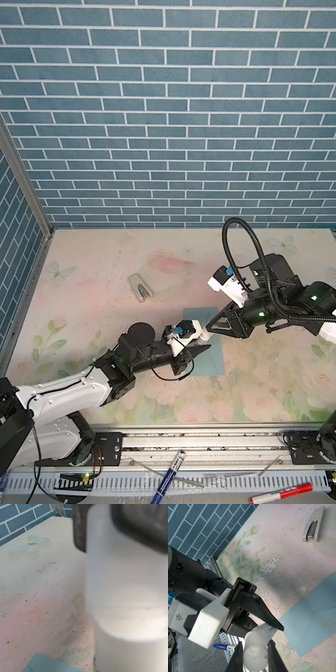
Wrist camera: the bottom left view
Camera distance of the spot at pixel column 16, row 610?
~41.8 cm
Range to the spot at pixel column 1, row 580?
~50.9 cm
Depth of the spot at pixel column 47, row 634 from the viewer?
~35.1 cm
